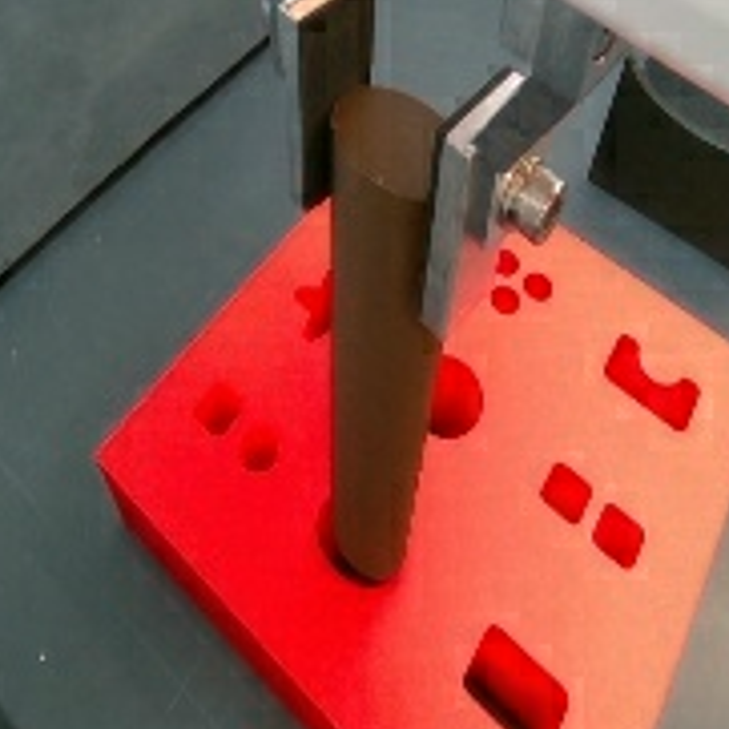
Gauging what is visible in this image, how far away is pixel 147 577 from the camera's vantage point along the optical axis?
298 mm

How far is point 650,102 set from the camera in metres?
0.390

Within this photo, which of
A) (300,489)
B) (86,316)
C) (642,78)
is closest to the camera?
(300,489)

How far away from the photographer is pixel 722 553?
321 mm

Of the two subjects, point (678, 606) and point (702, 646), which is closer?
point (678, 606)

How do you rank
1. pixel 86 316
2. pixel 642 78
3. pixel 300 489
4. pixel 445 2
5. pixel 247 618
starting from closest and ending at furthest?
pixel 247 618 → pixel 300 489 → pixel 86 316 → pixel 642 78 → pixel 445 2

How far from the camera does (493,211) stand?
116 mm

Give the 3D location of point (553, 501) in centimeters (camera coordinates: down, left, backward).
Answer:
(4.8, -8.8, -29.5)

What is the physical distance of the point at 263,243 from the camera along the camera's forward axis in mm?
398

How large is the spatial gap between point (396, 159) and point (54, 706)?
0.243 m

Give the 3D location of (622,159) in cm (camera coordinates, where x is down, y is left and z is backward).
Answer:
(-10.2, -17.0, -41.9)

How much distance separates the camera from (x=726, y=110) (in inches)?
17.88

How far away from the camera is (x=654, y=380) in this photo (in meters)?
0.307

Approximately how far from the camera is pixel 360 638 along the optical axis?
24.5 cm

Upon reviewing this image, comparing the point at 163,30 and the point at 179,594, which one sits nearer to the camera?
the point at 179,594

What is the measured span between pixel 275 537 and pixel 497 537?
0.092 meters

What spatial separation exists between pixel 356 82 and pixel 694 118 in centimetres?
40.4

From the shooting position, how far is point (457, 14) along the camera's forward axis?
525mm

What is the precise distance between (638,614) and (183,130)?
0.362 m

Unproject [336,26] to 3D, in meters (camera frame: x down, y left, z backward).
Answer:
(-0.055, 0.006, -0.136)

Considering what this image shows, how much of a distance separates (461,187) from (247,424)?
0.187 meters

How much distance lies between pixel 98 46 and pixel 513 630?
0.364m

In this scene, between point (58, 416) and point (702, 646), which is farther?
point (58, 416)
